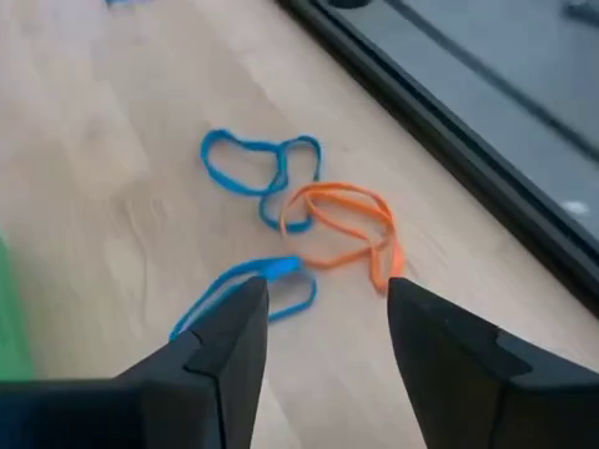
Depth check: is pixel x=236, y=312 in front of pixel x=241, y=135 from the camera's point of view? Write 1 for yes and 0 for no.
1
Depth to pixel x=401, y=106, please. I need it in cm. Number only.
27.6
Could you check which is nearer to the camera, pixel x=350, y=392 or pixel x=81, y=54?
pixel x=350, y=392
Is pixel x=496, y=196 less than 40 centimetres from the camera? Write 1 for yes and 0 for no.
1
Work out how far pixel x=350, y=323 is from the camera's viewpoint. I need it in cm. Number only.
20.4
Find the distance between pixel x=81, y=54 and pixel x=496, y=196. I need it in cm. Number only.
32.5
